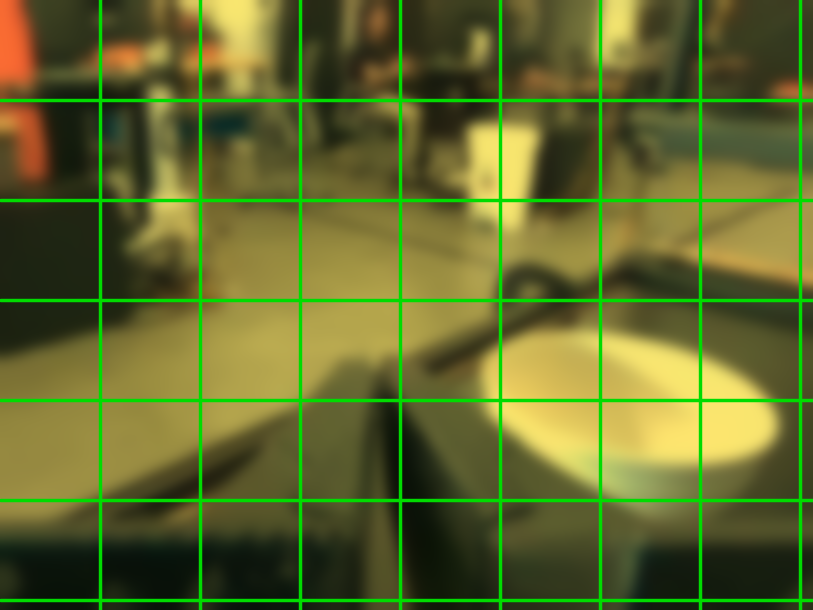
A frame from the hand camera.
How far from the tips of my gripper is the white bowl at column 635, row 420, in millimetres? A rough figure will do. About 359 mm.
